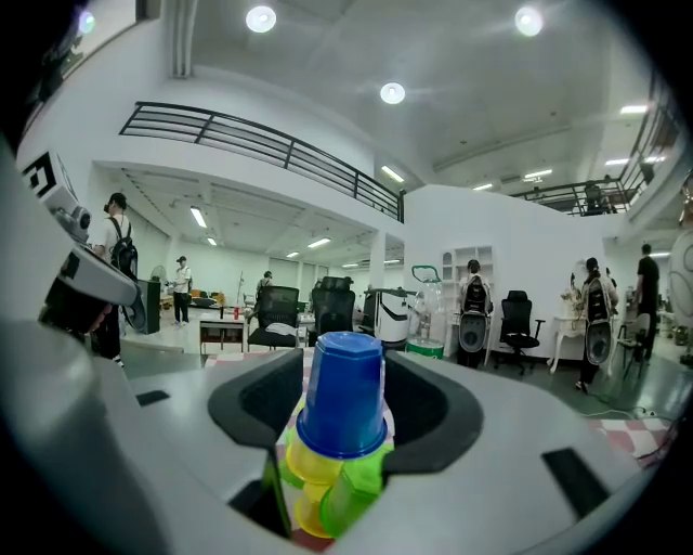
i need the depth for pixel (445, 257)
Tell me briefly. -> Roughly 287cm from the viewpoint.
Let me know the depth of pixel (298, 182). Tell me briefly. -> Roughly 247cm from the viewpoint.
How far back from the lens is pixel (341, 317)? Tell me briefly. -> Looks like 182cm.
Measure the straight-line distance from pixel (386, 150) to pixel (358, 143). Answer in a sentence. -> It's about 87cm.
From where this photo was taken, how far away is pixel (338, 130)? Answer in a sentence. -> The camera is 336cm from pixel (338, 130).
